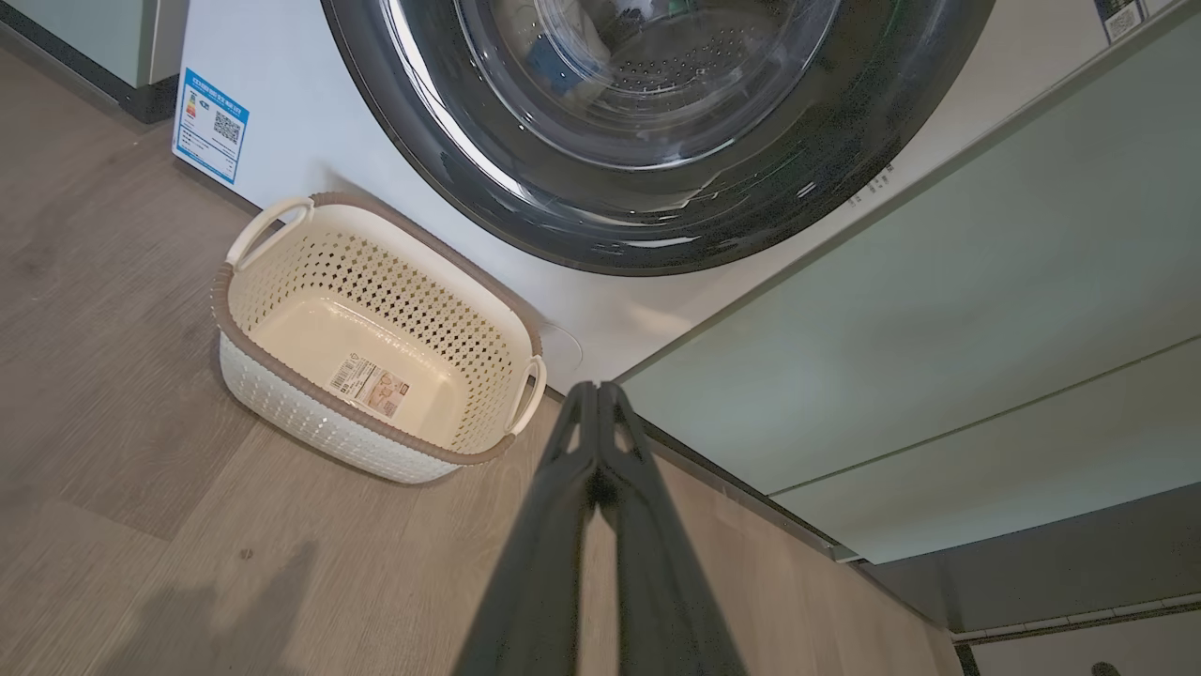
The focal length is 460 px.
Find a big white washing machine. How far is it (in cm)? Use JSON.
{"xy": [635, 146], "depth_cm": 43.0}
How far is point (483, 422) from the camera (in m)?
0.539
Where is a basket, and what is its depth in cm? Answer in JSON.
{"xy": [381, 348], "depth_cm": 57.2}
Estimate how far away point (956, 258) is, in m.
0.450
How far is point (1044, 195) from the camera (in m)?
0.392
